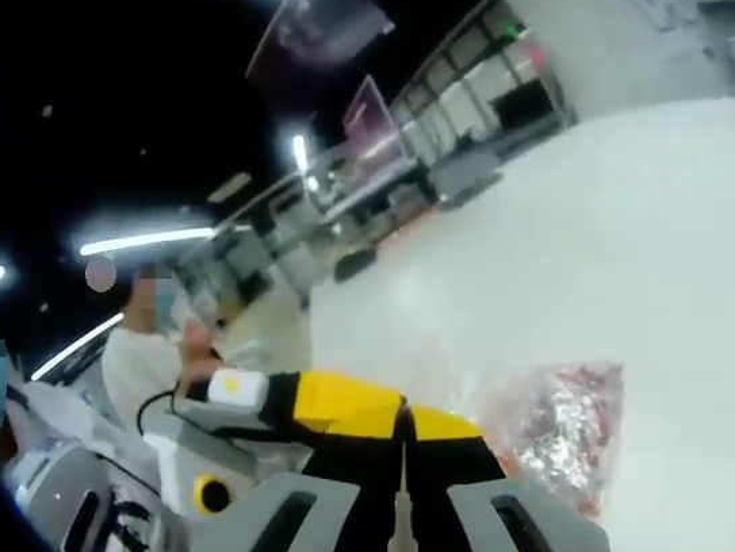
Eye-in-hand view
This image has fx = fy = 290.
- point 585,310 range from camera: 6 inches.
- far object point 460,393 vs point 385,145: Point 385,145.
- point 482,223 range from camera: 15 inches.
- closest between point 347,179 and point 496,157: Point 496,157.
- range point 585,310 to point 471,456: 5 inches.
